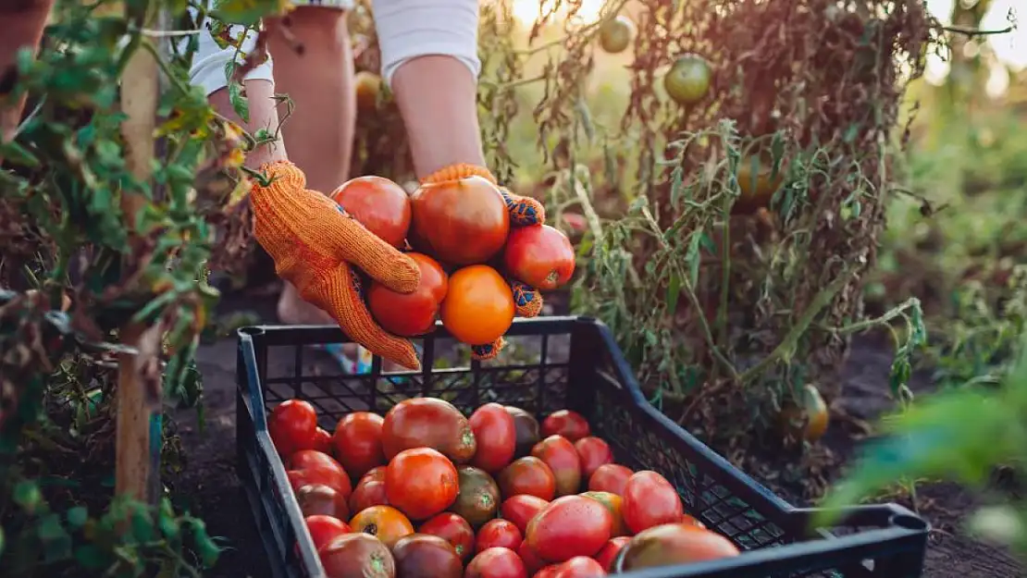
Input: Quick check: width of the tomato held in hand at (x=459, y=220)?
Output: Edge to edge, the tomato held in hand at (x=459, y=220) spans 7.7 cm.
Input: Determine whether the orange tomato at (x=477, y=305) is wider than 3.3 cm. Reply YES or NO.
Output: YES.
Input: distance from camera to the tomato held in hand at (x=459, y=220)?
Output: The z-distance from the camera to the tomato held in hand at (x=459, y=220) is 106.5 cm.
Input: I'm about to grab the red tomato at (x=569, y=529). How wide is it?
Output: The real width of the red tomato at (x=569, y=529) is roughly 4.6 cm.
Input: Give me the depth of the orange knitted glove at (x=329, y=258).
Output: From the lens, the orange knitted glove at (x=329, y=258) is about 103.8 cm away.
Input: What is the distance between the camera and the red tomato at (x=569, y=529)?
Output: The red tomato at (x=569, y=529) lies at roughly 100.7 cm from the camera.
